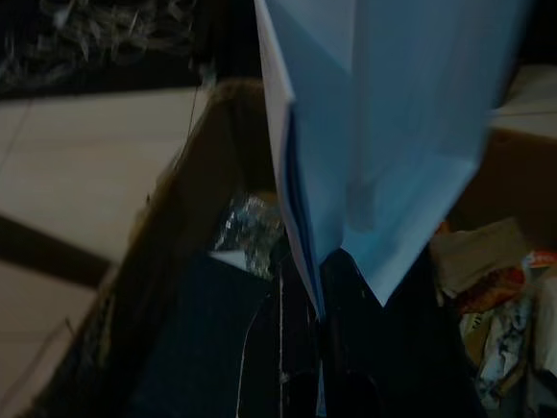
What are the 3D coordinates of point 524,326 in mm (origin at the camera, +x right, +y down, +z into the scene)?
(175, 83, 279)

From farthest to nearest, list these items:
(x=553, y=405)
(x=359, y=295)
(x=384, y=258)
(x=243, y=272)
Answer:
1. (x=243, y=272)
2. (x=553, y=405)
3. (x=384, y=258)
4. (x=359, y=295)

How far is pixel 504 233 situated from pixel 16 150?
4.218 ft

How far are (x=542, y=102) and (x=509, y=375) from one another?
98.8cm

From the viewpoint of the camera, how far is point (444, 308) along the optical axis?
0.28 meters

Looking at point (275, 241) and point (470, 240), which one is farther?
point (275, 241)

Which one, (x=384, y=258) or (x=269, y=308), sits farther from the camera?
(x=384, y=258)

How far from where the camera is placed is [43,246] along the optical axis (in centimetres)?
47.0

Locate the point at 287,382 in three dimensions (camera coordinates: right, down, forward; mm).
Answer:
(1, 29, 65)

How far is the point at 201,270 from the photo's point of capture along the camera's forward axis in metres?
0.34

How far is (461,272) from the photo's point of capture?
0.29 meters

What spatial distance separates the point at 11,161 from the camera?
1.14m

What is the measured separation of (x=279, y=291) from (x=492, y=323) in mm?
268

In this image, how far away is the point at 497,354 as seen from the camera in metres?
0.28

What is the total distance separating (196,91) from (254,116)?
2.811 ft

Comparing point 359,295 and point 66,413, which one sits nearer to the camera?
point 359,295

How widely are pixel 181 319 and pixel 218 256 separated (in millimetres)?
65

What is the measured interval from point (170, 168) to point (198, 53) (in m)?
0.93

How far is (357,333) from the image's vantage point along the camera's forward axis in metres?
0.07

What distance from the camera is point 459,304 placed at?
28.7cm

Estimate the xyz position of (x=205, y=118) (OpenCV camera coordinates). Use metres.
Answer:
(-0.070, -0.086, 0.374)

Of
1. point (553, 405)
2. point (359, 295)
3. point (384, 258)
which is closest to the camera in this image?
point (359, 295)

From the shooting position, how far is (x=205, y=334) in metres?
0.32
